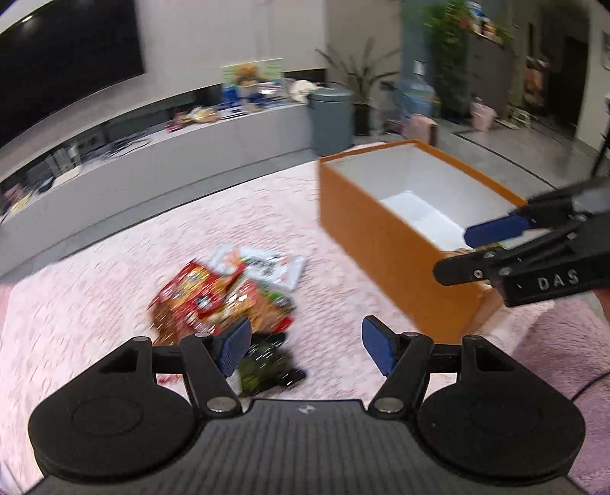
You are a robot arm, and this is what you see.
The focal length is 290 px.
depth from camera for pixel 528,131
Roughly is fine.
Around 236 centimetres.

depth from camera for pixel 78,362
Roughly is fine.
Around 27 centimetres.

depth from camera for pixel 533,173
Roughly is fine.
Around 150 centimetres.

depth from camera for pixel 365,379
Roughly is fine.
Around 26 centimetres.

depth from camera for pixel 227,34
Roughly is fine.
Around 123 centimetres.

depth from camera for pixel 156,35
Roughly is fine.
Around 103 centimetres.

